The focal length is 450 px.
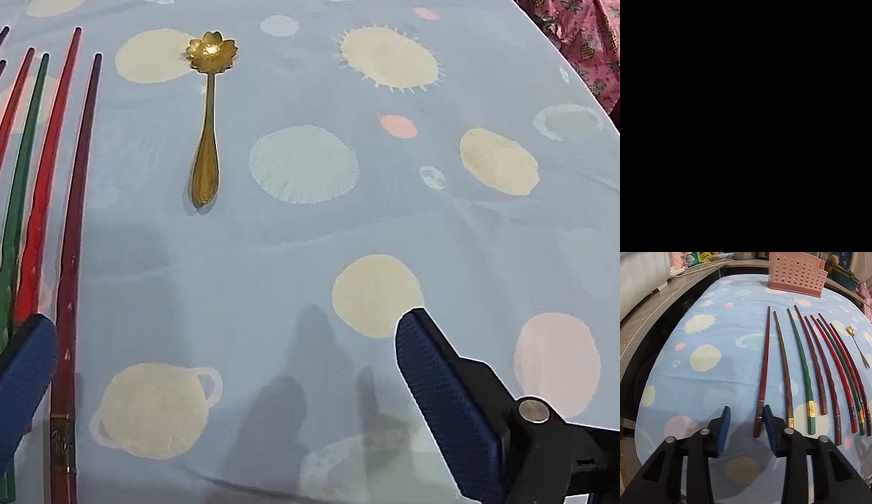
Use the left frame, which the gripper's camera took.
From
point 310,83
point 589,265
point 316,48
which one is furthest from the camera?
point 316,48

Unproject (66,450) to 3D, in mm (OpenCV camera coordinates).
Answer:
(-74, 67, 121)

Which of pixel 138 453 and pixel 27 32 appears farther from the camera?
pixel 27 32

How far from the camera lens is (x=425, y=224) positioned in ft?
0.628

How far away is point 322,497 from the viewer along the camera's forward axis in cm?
12.9

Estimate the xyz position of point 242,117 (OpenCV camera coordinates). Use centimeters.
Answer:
(-3.2, -6.5, 21.3)

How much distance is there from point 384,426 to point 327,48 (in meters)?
0.210

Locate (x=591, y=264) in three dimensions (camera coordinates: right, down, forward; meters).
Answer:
(0.139, 0.010, 0.193)

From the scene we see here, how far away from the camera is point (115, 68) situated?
0.221 meters

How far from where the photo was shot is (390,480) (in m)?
0.134

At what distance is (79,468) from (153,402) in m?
0.034

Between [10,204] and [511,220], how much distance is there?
0.224 metres

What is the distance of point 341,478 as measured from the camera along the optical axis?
0.438 feet

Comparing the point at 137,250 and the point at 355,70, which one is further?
the point at 355,70

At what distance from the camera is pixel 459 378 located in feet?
0.290

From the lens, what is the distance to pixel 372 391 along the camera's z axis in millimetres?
150

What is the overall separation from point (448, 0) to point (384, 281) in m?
0.272

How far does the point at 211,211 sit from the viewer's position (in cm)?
18.1

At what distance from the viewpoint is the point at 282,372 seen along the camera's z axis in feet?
0.492

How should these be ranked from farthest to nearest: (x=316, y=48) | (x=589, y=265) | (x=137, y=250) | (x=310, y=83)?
(x=316, y=48) > (x=310, y=83) > (x=589, y=265) > (x=137, y=250)

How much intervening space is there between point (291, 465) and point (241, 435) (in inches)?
0.74

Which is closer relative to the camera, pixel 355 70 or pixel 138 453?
pixel 138 453

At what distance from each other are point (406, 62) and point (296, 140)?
102 mm
